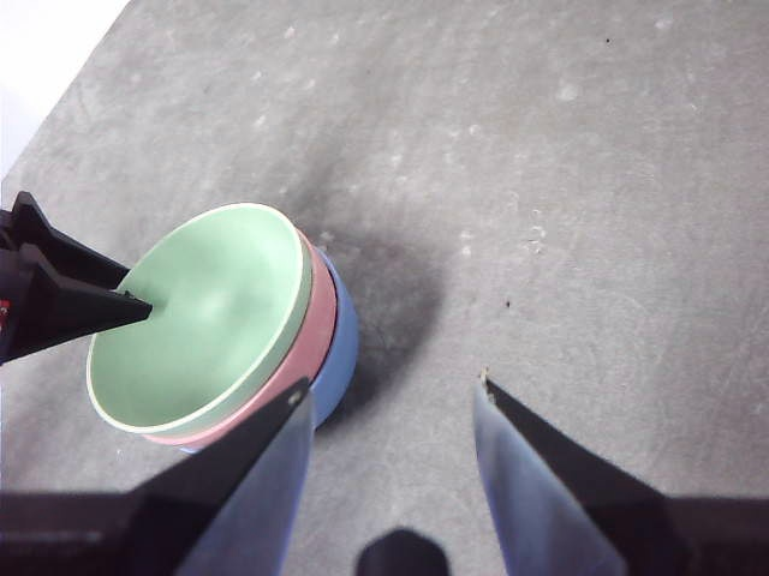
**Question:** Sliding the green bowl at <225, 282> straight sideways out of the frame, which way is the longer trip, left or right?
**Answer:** right

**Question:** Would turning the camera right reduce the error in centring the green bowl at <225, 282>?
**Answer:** no

